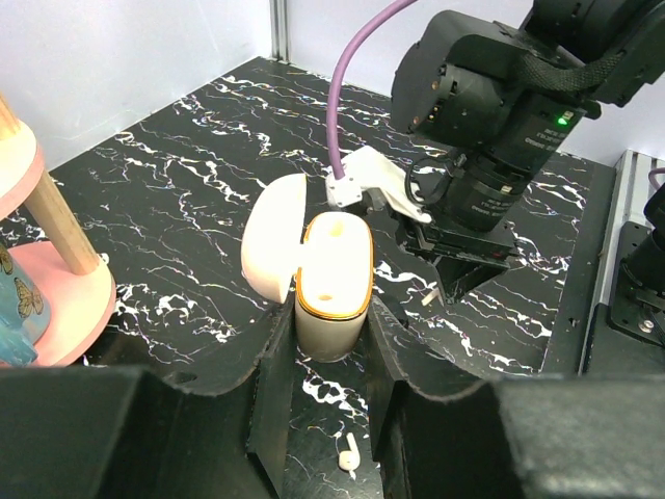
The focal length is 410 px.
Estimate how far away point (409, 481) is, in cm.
6.8
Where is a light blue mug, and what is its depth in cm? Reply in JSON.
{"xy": [24, 307], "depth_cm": 35.5}
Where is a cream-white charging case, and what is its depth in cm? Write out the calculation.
Location: (330, 265)
Edge pixels: (261, 194), (362, 323)
Size in the image = √((362 − 261)² + (323 − 194)²) = 164 px
Real size ≈ 5.0 cm
Depth = focal length × real size / size in the image = 410 × 5.0 / 164 = 12.5 cm
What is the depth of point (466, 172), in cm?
28.9
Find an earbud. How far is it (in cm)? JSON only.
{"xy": [349, 457], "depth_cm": 35.3}
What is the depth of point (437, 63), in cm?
21.8
